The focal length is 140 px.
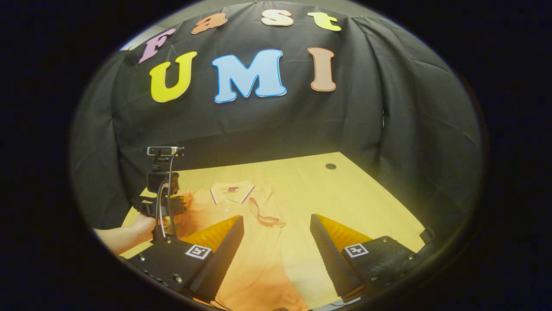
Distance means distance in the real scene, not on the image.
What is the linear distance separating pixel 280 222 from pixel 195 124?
630 mm

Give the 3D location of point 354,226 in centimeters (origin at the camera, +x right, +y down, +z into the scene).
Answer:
(22.8, 22.3, 31.2)

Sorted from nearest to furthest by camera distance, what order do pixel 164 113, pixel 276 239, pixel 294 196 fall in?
pixel 276 239
pixel 294 196
pixel 164 113

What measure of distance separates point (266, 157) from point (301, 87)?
44.2cm

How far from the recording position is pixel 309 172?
58.7cm

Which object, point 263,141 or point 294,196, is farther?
point 263,141

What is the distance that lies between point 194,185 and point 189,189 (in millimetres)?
33

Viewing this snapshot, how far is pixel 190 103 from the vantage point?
54.0cm

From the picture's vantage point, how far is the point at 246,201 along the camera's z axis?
43.6 cm

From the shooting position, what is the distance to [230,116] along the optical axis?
0.608 meters

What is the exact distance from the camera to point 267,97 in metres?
0.592

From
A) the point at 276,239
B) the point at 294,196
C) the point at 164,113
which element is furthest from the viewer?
the point at 164,113

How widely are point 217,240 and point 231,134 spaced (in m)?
0.622

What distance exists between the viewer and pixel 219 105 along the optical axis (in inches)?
22.65

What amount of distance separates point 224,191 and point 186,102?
1.740 ft

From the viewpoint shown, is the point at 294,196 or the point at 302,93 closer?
the point at 294,196

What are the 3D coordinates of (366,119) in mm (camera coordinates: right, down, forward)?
(510, -258, 630)

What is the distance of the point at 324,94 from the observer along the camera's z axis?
23.77 inches

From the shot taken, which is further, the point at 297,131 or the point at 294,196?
the point at 297,131

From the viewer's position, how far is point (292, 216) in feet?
1.247

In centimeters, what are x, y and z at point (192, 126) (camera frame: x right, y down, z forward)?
(-43.1, -19.0, 59.1)

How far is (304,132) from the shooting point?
0.688m

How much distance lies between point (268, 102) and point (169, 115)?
0.542 meters
